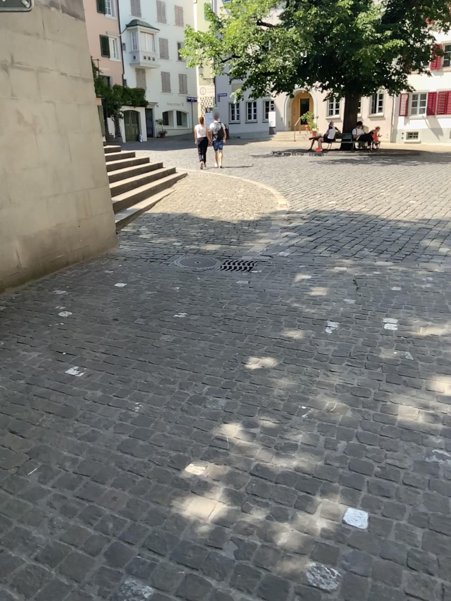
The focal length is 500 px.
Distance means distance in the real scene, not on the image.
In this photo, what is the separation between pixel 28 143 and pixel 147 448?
3.57 metres

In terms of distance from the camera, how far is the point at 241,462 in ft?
7.09

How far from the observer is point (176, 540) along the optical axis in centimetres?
174

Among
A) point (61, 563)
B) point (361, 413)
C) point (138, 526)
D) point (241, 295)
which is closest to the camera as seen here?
point (61, 563)

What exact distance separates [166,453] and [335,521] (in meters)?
0.78

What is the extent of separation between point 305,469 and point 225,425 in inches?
18.9

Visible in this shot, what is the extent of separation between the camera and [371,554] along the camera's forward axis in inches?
66.7

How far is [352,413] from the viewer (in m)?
2.54

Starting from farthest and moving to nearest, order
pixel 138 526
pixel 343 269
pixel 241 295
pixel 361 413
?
1. pixel 343 269
2. pixel 241 295
3. pixel 361 413
4. pixel 138 526

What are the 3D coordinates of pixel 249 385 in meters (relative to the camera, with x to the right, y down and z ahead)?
(0.13, 0.49, 2.82)

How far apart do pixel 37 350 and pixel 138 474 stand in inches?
58.9

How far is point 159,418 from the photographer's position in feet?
8.18

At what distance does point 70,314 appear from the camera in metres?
3.85

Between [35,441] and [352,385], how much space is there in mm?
1679

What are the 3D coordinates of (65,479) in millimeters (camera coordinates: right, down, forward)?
(-659, 739, 2047)

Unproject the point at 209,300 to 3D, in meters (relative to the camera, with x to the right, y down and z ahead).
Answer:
(-0.14, 0.01, 4.14)

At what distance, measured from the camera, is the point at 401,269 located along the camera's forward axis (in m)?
4.86

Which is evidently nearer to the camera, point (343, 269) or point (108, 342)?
point (108, 342)

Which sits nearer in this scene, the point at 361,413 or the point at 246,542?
the point at 246,542

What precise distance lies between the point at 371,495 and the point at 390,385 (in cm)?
96

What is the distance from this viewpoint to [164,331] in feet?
11.7

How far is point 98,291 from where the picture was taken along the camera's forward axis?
4.39 meters
